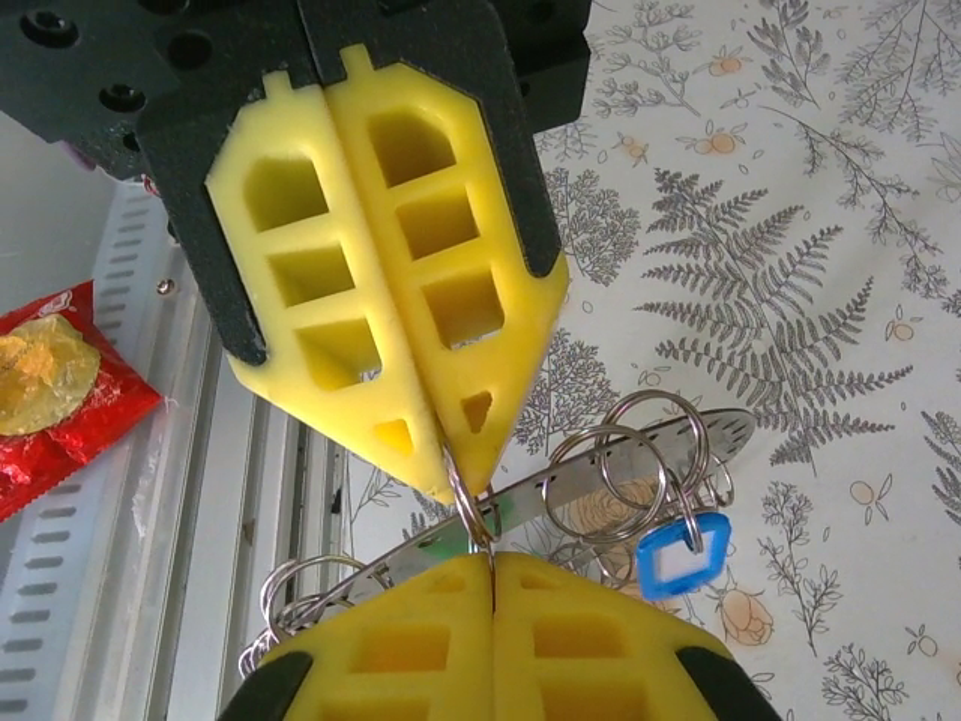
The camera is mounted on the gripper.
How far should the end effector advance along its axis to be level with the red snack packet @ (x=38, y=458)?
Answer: 0.145m
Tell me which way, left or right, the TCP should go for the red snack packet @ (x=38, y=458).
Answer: left
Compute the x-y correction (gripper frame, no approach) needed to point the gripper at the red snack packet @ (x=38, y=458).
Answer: 0.197m to the left, 0.076m down
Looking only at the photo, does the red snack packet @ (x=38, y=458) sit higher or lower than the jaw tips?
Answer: higher
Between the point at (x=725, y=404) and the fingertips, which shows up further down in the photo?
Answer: the fingertips
